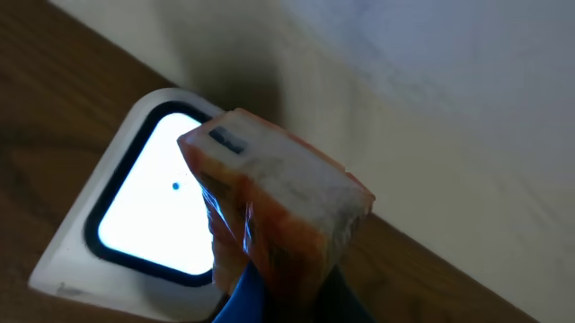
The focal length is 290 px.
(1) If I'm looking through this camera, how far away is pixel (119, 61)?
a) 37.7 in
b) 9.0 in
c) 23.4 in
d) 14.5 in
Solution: b) 9.0 in
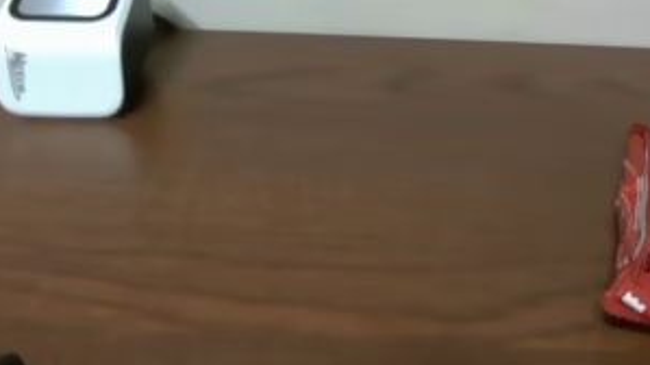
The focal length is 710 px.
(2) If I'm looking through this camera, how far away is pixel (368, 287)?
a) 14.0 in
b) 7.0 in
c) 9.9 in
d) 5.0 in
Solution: a) 14.0 in
